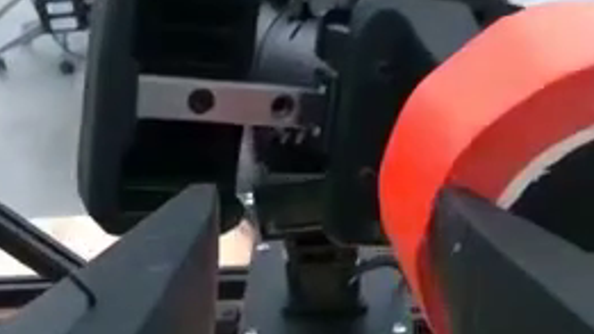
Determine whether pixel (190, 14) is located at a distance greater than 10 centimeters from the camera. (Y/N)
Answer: Y
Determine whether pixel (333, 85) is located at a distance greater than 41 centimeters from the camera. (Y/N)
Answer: N
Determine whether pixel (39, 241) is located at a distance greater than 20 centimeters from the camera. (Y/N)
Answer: Y
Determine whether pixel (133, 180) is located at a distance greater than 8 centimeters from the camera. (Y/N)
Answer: Y
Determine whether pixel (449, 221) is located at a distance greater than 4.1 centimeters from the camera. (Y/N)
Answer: Y
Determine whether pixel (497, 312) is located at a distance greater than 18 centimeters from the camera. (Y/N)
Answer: N
